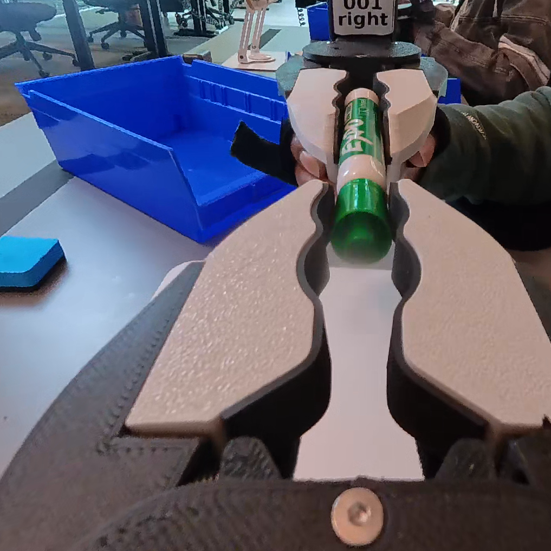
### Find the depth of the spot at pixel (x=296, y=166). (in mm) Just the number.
257

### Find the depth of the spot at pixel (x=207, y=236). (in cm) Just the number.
42.9

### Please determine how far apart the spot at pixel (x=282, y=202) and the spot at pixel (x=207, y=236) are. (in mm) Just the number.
321

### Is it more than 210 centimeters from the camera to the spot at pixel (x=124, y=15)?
yes

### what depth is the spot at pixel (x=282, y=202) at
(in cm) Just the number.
11.5

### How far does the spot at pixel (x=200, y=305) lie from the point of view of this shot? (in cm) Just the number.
8.9

